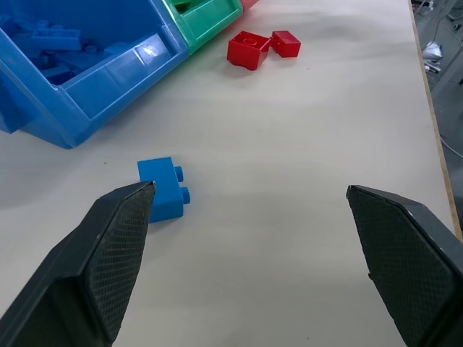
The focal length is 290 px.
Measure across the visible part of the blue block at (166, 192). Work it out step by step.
Physical size ≈ 3.5 cm
Edge pixels: (157, 158), (173, 218)
Apparent size = √((173 - 157)² + (218 - 158)²) = 62 px
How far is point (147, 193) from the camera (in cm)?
9.5
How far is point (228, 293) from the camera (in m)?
0.130
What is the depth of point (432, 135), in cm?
23.5
